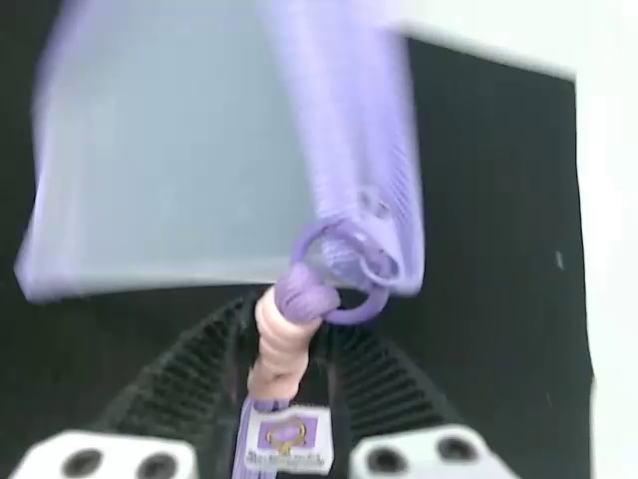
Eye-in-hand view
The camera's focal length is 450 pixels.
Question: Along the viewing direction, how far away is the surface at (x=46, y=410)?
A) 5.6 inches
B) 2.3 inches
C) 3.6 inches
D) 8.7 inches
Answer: D

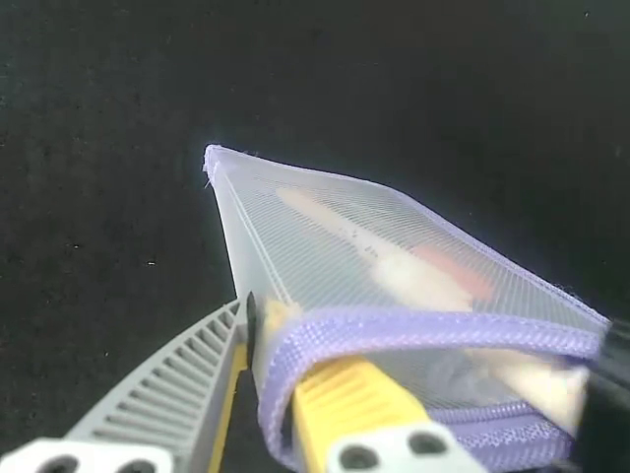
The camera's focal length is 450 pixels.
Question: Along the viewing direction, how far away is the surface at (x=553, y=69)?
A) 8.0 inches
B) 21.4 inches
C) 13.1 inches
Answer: C

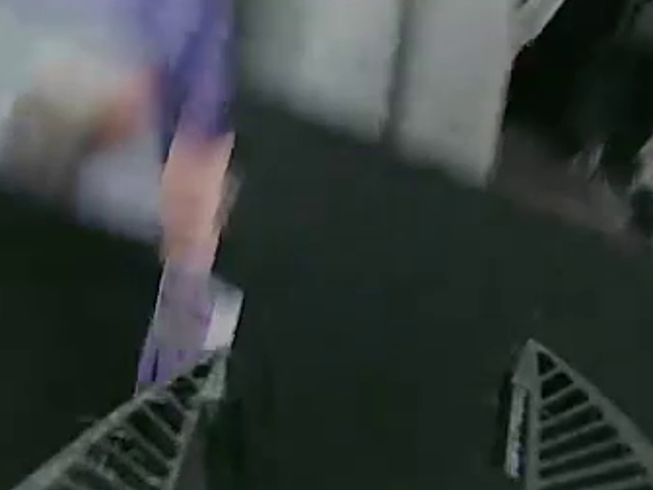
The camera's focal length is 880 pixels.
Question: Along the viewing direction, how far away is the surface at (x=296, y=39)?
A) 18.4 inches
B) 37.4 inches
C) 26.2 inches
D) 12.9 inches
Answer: C

